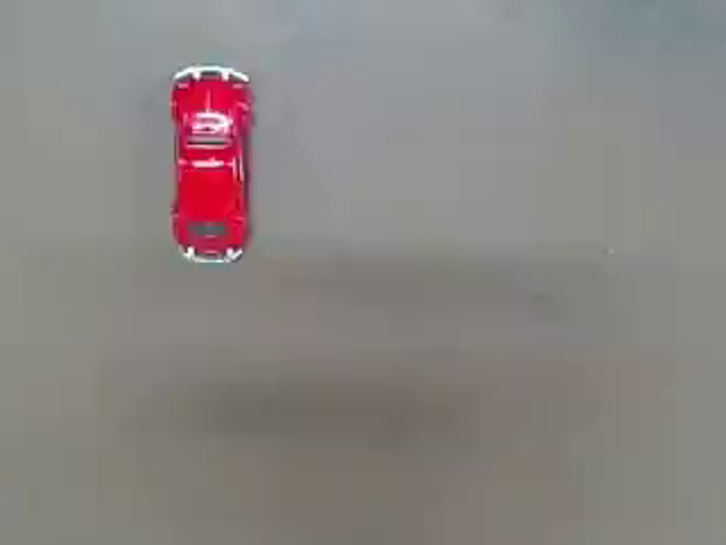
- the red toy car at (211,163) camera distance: 0.512 m
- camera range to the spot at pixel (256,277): 0.555 m
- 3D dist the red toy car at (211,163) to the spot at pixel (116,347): 0.141 m
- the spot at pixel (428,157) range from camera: 0.545 m
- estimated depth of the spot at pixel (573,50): 0.536 m
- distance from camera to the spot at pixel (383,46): 0.530 m
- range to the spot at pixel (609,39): 0.536 m
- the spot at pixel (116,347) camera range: 0.559 m
